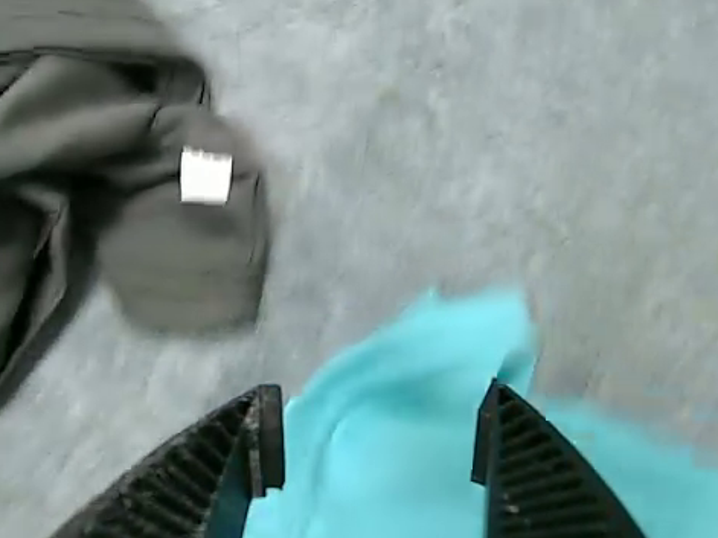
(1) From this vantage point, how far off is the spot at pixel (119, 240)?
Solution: It's about 20.2 cm away.
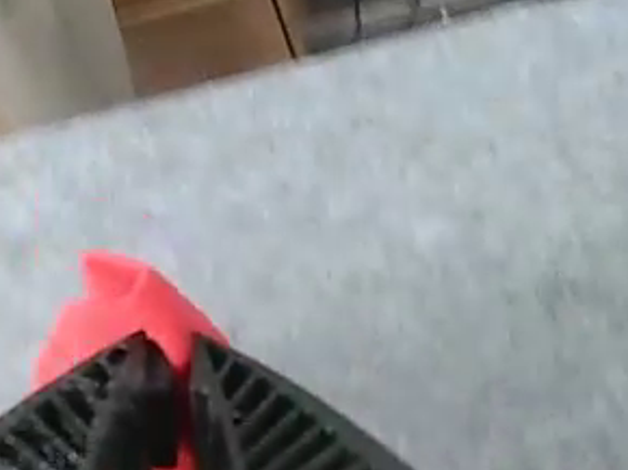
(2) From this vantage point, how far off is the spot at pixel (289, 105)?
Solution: It's about 43.1 cm away.
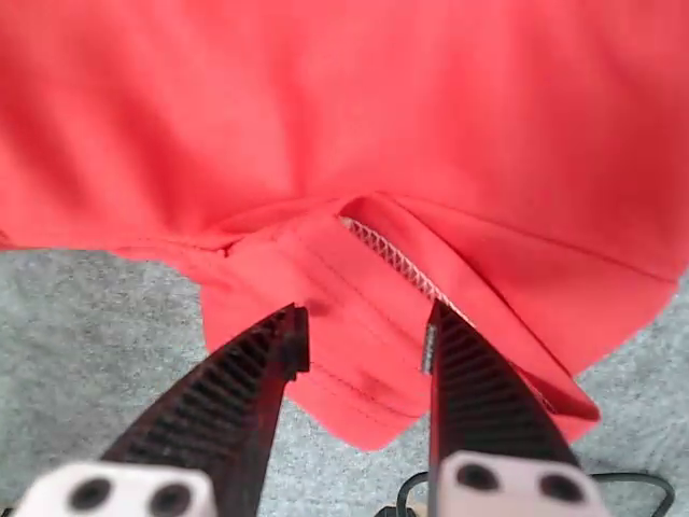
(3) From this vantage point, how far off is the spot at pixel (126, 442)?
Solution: It's about 8.4 cm away.
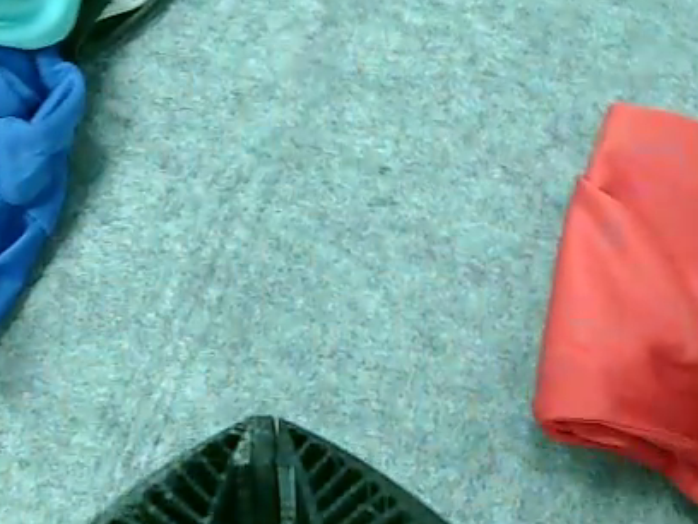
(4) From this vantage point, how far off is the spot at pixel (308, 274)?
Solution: It's about 30.6 cm away.
